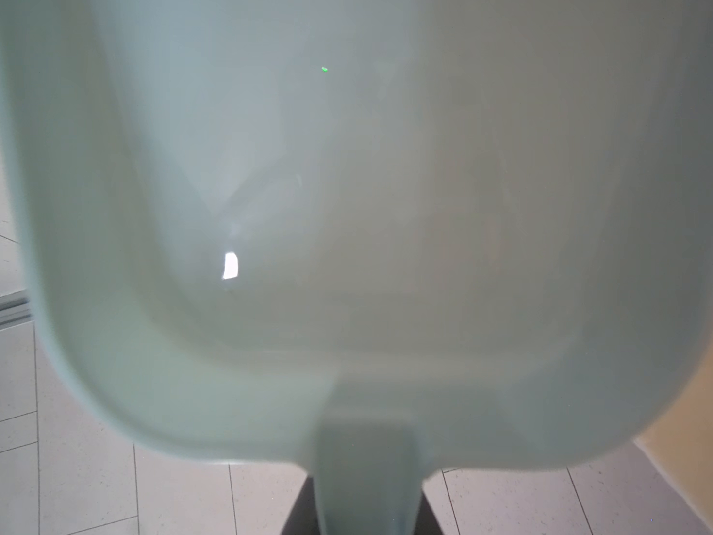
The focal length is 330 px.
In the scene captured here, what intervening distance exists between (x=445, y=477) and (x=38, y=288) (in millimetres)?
387

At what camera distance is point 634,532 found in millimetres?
310

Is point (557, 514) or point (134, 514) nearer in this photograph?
point (557, 514)

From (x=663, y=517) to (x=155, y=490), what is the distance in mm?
569

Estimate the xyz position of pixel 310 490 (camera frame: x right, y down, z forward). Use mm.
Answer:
(-11, 49, 74)

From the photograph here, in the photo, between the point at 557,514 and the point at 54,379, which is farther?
the point at 54,379

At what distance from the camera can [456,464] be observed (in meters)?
0.095

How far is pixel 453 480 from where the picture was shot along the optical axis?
348 millimetres

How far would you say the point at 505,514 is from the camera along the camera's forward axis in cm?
32.9

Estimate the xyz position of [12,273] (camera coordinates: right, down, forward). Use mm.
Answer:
(-449, 7, 426)

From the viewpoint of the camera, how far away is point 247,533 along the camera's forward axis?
370mm

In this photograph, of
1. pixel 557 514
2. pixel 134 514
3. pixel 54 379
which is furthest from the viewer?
pixel 54 379

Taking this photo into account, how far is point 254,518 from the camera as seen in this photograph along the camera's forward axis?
0.374 metres

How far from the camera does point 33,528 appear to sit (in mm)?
392

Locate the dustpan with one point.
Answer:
(360, 207)

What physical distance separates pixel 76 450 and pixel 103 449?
1.45 inches

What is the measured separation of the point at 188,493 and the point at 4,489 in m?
0.250

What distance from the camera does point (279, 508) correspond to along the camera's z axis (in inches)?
14.75
